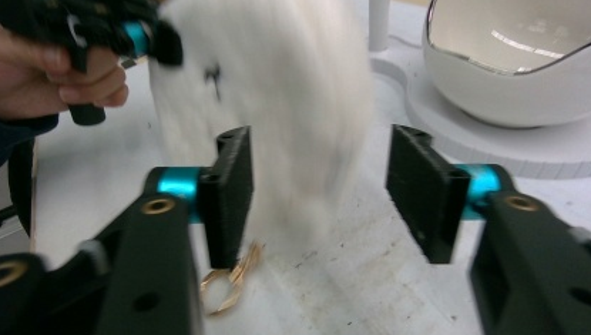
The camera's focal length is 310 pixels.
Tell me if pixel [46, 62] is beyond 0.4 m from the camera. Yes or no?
no

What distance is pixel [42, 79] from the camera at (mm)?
217 mm

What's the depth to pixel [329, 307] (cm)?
16.8 cm

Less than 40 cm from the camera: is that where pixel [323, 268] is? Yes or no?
yes

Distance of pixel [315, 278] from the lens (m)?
0.181 m

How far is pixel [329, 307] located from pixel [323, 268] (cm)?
2.3 cm

